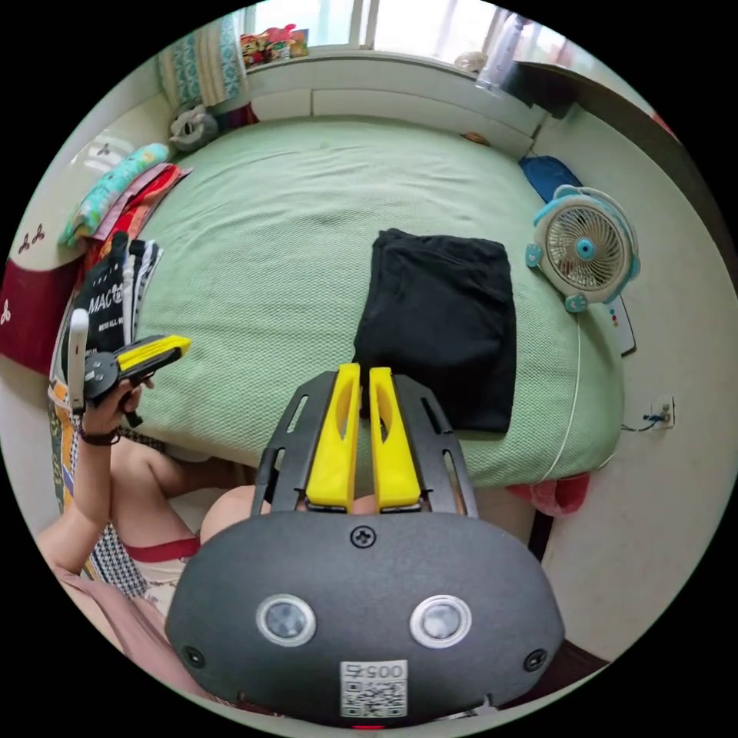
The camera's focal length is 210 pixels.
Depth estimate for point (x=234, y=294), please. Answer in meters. 0.376 m
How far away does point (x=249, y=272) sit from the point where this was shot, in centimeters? 38.7 cm
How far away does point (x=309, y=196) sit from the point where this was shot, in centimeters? 43.7 cm
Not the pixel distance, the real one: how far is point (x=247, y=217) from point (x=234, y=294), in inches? 9.5 in
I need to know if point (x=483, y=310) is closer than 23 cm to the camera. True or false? false
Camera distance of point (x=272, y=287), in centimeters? 38.4 cm
